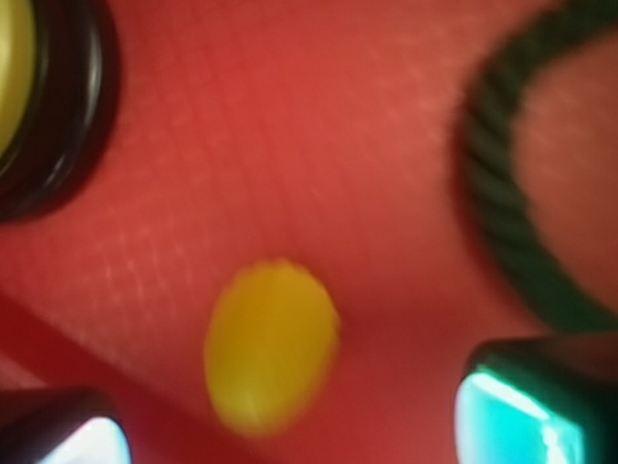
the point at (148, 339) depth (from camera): 116 millimetres.
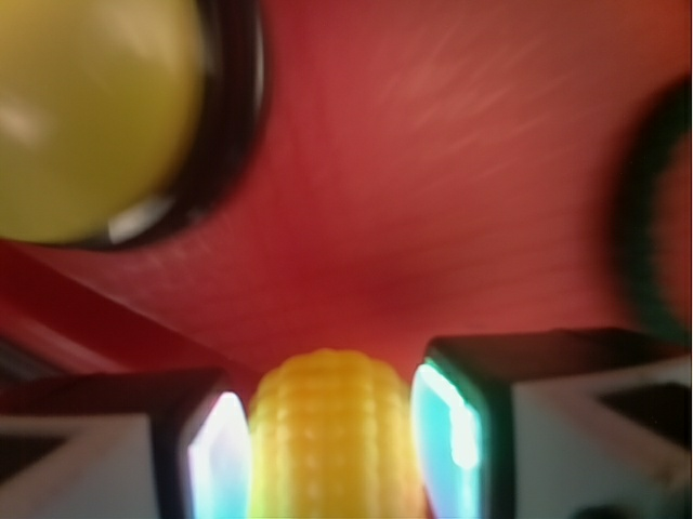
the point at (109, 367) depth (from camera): 99 millimetres.
